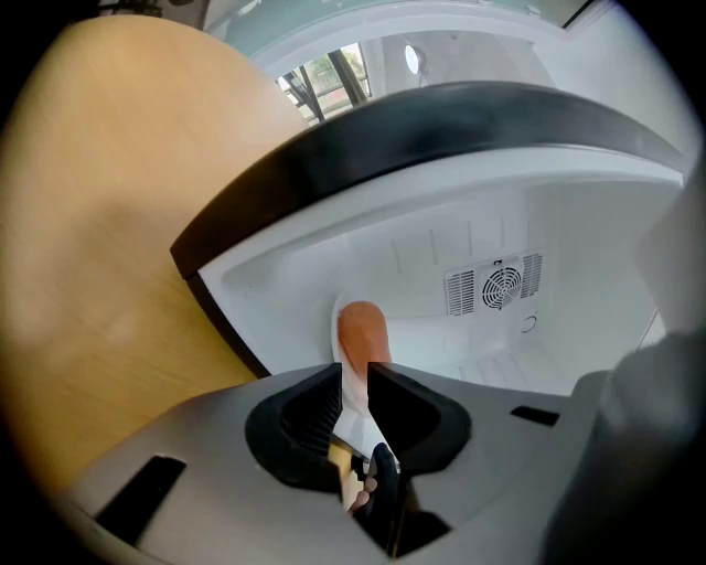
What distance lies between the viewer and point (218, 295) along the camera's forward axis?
7.3 cm

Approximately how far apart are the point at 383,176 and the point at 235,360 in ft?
0.519

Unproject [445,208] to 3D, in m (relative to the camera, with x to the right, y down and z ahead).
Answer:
(0.128, -0.104, 0.207)

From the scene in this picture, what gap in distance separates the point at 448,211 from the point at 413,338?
0.244 meters

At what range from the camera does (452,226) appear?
0.216 metres

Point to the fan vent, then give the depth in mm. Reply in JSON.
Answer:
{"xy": [498, 287], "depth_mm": 237}

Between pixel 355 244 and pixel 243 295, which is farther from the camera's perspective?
pixel 355 244

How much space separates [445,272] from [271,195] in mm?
267

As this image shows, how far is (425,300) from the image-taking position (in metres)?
0.278

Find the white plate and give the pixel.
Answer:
(351, 400)

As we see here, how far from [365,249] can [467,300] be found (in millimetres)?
202

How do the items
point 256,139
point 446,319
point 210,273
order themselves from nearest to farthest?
point 210,273 → point 256,139 → point 446,319

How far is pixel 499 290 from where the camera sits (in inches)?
9.41

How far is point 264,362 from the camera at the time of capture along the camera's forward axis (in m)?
0.093

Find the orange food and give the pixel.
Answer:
(363, 330)

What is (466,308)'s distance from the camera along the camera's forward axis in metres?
0.270

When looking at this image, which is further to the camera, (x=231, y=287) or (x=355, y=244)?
(x=355, y=244)

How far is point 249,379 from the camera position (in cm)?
11.8

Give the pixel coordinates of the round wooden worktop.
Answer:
[109, 276]

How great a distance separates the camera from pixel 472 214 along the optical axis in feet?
0.664

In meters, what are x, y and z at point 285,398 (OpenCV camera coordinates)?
(-0.030, 0.051, 0.060)
